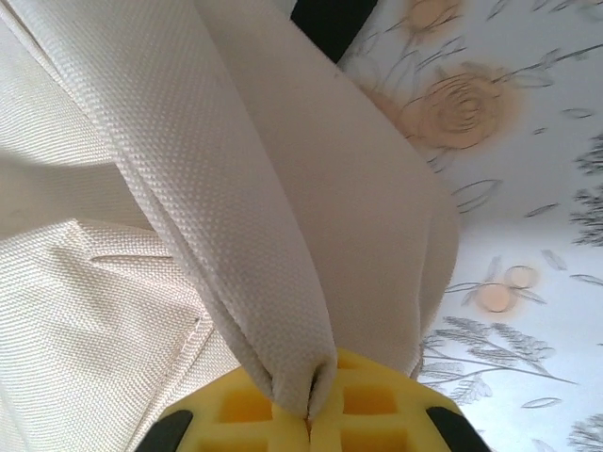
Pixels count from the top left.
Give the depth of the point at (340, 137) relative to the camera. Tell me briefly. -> The camera sees the point at (340, 137) at a depth of 0.124 metres.
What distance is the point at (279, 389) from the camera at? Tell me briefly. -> The point at (279, 389) has a depth from the camera of 0.064 metres.
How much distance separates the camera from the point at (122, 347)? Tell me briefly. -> The estimated depth of the point at (122, 347) from the camera is 0.113 metres.
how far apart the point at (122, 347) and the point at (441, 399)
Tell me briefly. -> Going straight from the point at (122, 347) to the point at (441, 399) covers 0.094 metres.
